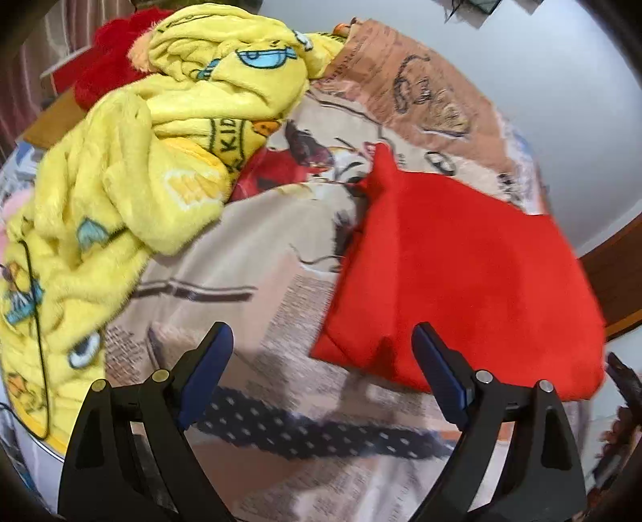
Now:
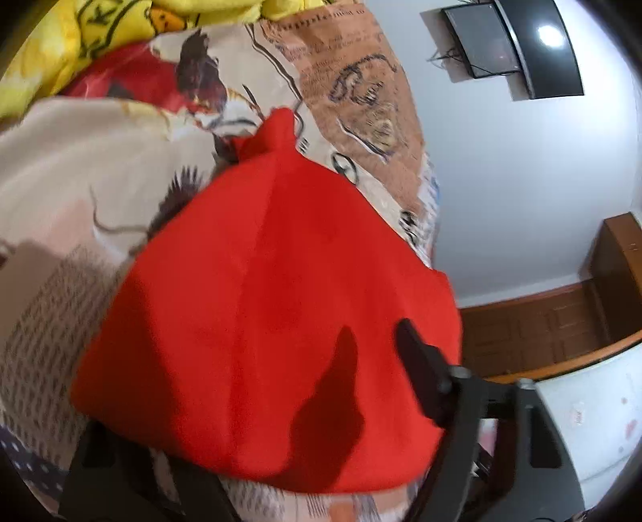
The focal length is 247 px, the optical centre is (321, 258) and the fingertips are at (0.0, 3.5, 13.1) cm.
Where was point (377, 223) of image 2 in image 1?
[479, 200]
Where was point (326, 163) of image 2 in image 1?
[424, 166]
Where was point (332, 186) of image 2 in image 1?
[436, 187]
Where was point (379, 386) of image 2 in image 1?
[507, 313]
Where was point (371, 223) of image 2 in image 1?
[474, 202]
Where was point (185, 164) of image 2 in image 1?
[336, 210]
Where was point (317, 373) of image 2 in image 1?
[458, 313]
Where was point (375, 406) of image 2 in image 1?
[505, 328]
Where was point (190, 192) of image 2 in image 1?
[348, 226]
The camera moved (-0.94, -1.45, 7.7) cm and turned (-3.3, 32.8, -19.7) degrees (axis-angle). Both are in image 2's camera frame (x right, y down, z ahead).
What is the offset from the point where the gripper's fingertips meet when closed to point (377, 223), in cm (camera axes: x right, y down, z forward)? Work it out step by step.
Match in image 1: (479, 200)
Lens distortion: too large to triangulate
Depth ≈ 20.9 cm
Right of the camera ≈ 4.9 cm
Down from the camera ≈ -3.0 cm
Offset = (right, down, depth) - fingertips = (4.9, -3.0, 20.9) - (0.0, 3.5, 13.1) = (4.9, -6.5, 7.8) cm
Between the fingers? no
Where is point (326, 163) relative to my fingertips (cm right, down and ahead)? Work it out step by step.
Match in image 1: (424, 166)
Lens distortion: too large to triangulate
Depth ≈ 32.9 cm
Right of the camera ≈ 0.8 cm
Down from the camera ≈ -13.4 cm
Offset = (right, down, depth) - fingertips = (0.8, -13.4, 32.9) - (0.0, 3.5, 13.1) = (0.8, -16.9, 19.8) cm
Between the fingers? no
